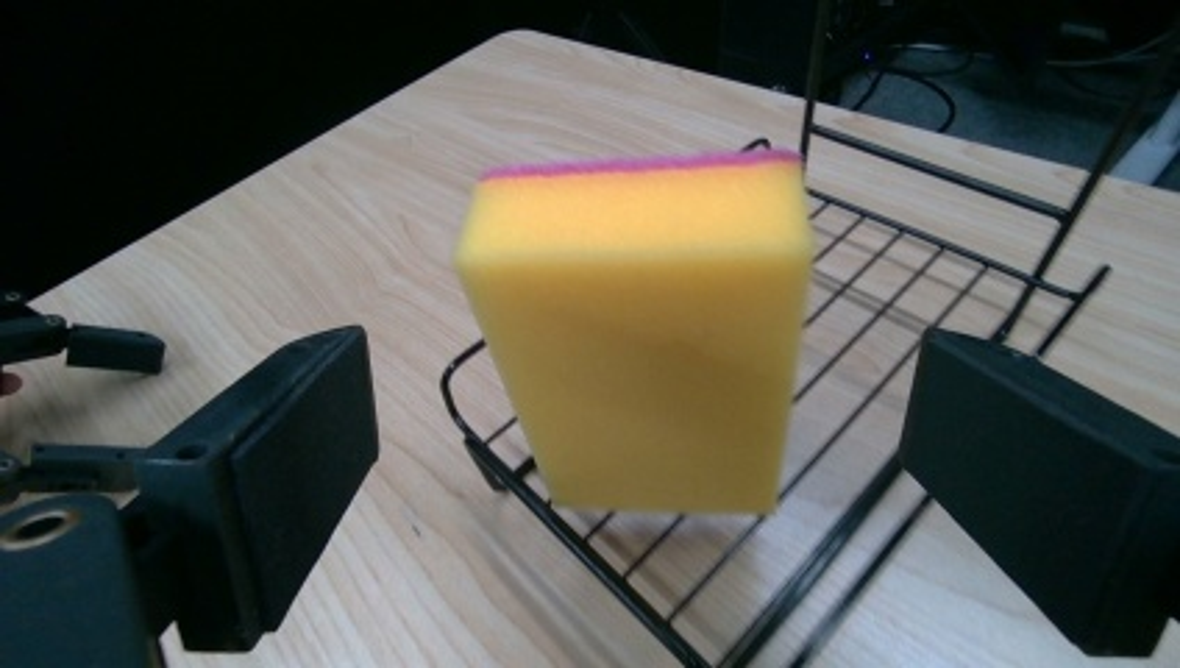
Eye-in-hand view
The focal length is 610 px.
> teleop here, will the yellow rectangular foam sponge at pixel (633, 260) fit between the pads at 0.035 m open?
Nope
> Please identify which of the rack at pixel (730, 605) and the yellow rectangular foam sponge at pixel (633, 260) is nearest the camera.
The yellow rectangular foam sponge
